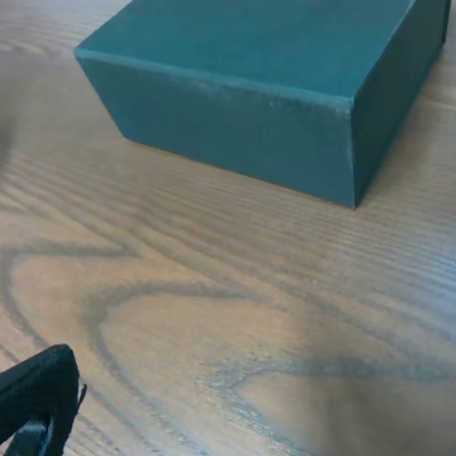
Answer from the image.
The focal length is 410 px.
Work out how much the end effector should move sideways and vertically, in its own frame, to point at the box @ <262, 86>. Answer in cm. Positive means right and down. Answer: -0.5, -4.9
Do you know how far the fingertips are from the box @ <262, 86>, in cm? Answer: 15.8
